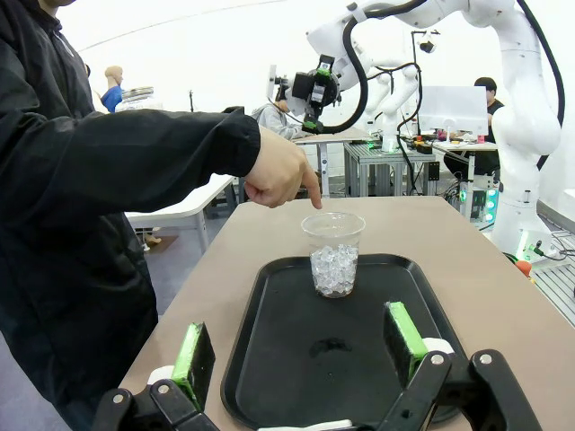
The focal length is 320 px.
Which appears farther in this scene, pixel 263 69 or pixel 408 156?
pixel 263 69

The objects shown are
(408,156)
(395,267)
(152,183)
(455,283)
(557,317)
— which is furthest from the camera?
(408,156)

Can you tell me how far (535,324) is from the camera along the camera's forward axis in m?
0.358

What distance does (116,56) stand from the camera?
11.583 feet

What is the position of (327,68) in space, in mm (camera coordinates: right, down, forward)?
(59, -291, 526)

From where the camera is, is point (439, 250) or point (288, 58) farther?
point (288, 58)

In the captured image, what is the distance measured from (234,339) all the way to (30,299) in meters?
0.281

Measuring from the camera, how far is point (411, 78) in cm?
204.4

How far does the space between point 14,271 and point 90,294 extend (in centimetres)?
11.7

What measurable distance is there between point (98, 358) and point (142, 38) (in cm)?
448.7

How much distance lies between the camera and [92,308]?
390 mm

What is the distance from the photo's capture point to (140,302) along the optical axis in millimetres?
478

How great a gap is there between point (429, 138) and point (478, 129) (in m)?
0.506

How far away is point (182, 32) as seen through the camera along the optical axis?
3453mm

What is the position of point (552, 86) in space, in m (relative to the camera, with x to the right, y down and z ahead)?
(2.551, -1.436, 2.227)

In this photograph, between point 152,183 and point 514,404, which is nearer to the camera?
point 514,404

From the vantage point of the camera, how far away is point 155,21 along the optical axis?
11.046 ft

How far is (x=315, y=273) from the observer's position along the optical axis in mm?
463

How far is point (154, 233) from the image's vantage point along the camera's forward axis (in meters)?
3.164

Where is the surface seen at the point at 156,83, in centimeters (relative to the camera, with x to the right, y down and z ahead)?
(-182.0, -196.1, 372.2)

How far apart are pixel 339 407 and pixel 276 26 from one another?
4151mm

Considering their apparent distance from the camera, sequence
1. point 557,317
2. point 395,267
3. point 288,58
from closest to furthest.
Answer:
point 557,317 → point 395,267 → point 288,58

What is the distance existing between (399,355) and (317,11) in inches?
167.16
